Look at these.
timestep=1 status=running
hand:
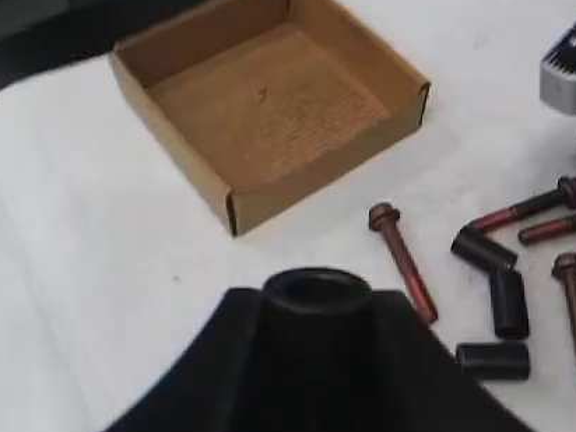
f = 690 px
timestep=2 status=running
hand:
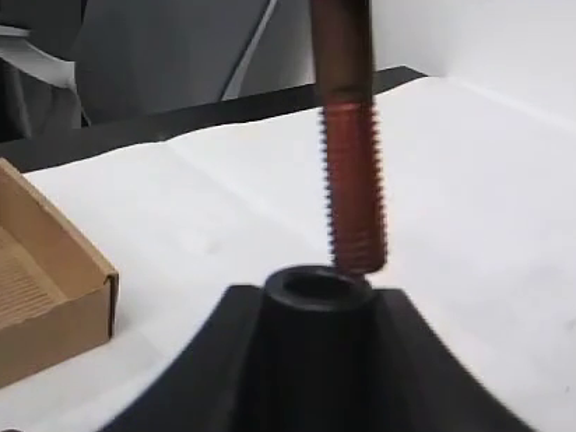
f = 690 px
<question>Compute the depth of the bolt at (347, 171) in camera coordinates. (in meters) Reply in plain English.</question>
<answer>0.107 m, roughly.</answer>
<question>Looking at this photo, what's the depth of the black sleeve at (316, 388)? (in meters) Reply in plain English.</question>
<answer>Depth: 0.103 m.</answer>
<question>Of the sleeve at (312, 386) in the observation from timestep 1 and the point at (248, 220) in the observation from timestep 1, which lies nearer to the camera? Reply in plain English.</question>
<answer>The nearer one is the sleeve at (312, 386) in the observation from timestep 1.</answer>
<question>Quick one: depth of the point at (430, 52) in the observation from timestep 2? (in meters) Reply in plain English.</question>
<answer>About 0.828 m.</answer>
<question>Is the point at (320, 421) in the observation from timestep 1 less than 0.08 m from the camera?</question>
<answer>No</answer>
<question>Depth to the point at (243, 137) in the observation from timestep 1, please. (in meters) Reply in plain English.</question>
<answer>Maybe 0.462 m.</answer>
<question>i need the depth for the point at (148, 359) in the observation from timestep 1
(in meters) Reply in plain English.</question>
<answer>Approximately 0.374 m.</answer>
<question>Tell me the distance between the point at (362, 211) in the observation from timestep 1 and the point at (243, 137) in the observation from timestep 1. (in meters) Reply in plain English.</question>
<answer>Around 0.098 m, point to point.</answer>
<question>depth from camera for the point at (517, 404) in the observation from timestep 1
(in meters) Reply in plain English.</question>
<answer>Approximately 0.353 m.</answer>
